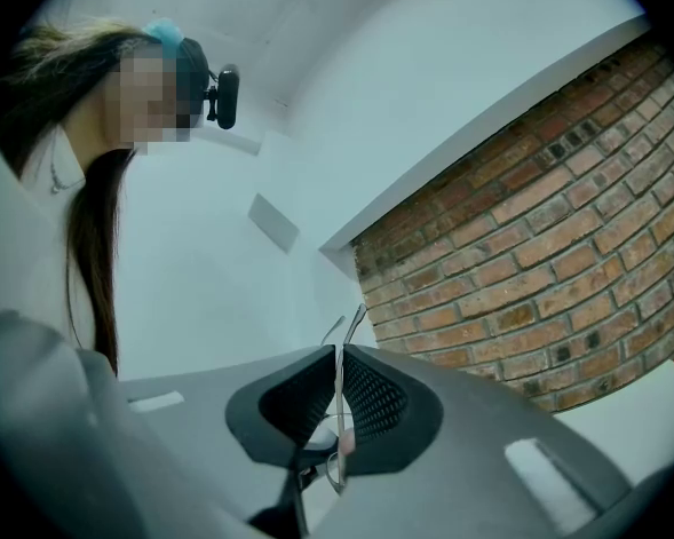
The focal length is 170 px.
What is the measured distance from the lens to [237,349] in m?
0.470

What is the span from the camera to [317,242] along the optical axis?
64.1cm

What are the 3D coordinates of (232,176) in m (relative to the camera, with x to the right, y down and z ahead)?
(-0.517, -0.450, 0.710)

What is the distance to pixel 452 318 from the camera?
1.327 feet

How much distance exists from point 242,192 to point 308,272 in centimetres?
51.6

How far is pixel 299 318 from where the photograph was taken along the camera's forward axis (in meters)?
0.612

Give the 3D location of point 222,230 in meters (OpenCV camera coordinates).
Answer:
(-0.446, -0.147, 0.593)

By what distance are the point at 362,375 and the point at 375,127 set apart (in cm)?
64.9

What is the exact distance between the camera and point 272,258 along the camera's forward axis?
66.8 centimetres

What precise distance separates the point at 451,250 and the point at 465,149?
0.293 meters

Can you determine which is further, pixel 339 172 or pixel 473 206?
pixel 339 172

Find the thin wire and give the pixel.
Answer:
(351, 322)

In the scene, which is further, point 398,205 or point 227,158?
point 227,158

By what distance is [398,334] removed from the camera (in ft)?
1.747

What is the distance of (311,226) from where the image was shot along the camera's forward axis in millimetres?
668

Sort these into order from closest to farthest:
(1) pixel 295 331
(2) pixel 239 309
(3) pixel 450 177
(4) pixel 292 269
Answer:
(3) pixel 450 177, (2) pixel 239 309, (1) pixel 295 331, (4) pixel 292 269

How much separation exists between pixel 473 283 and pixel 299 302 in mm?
553

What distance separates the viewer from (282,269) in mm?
669
